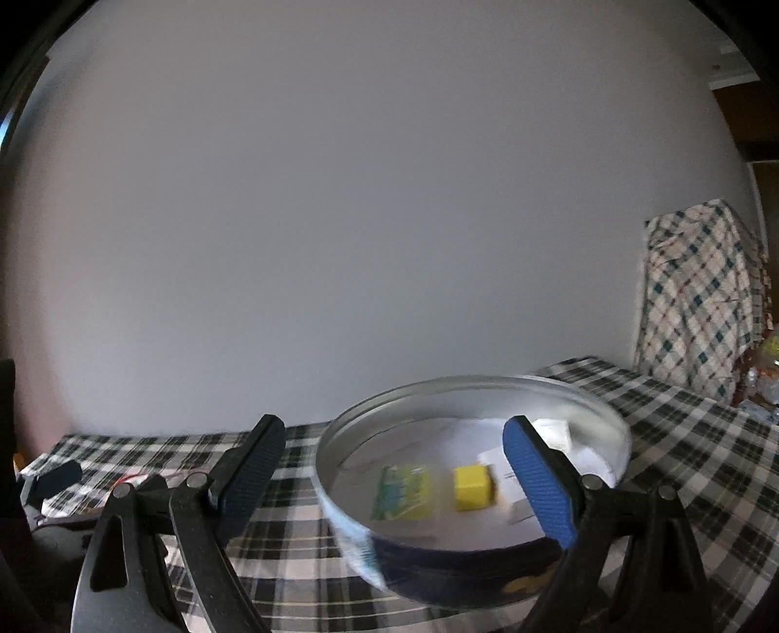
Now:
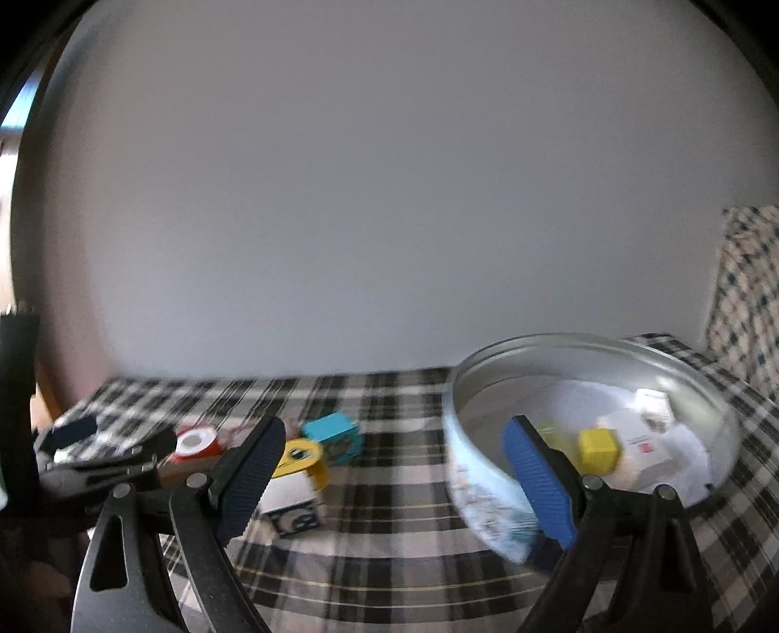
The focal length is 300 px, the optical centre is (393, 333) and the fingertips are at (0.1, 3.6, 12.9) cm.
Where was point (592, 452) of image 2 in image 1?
[465, 488]
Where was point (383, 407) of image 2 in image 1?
[290, 457]
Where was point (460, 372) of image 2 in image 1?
[332, 431]
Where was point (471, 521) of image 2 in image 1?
[344, 553]
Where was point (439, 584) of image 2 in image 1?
[312, 601]
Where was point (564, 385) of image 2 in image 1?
[458, 425]
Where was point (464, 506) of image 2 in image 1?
[339, 540]
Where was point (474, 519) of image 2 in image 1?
[346, 552]
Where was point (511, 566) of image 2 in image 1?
[377, 591]
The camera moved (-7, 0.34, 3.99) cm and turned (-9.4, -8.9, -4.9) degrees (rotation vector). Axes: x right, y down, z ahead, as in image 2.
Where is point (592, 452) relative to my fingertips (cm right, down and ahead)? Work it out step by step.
In image 1: (465, 488)
Lens distortion: too large to triangulate
Depth ≈ 16.7 cm
Right of the camera ≈ 14.3 cm
Down from the camera ≈ 8.5 cm
Offset = (right, down, depth) - fingertips = (14.3, 8.5, 16.7) - (0.1, 3.6, 12.9) = (14.2, 4.9, 3.8) cm
Between the fingers? no
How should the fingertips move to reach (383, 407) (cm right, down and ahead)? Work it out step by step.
In image 1: (290, 457)
Lens distortion: too large to triangulate
Depth ≈ 32.0 cm
Right of the camera = (x - centre x) · depth / focal length = (383 - 393) · 32.0 / 300 = -1.1 cm
Down from the camera = (y - centre y) · depth / focal length = (407 - 333) · 32.0 / 300 = 7.9 cm
Offset = (right, down, depth) - fingertips = (-1.1, 7.9, 32.0) - (0.1, 3.6, 12.9) = (-1.2, 4.3, 19.1) cm
Between the fingers? no
